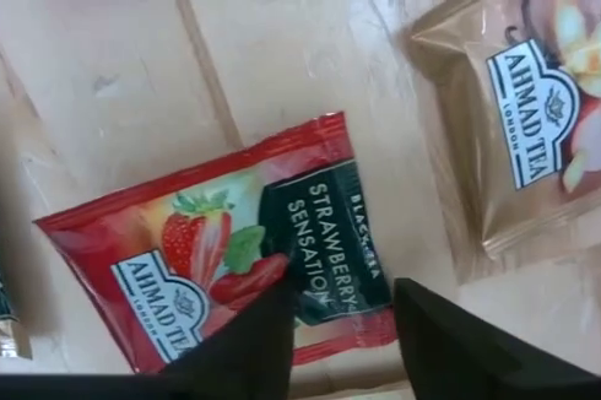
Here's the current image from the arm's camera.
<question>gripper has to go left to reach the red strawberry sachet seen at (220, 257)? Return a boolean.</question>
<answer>True</answer>
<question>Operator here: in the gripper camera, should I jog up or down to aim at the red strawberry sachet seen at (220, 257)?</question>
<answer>up</answer>
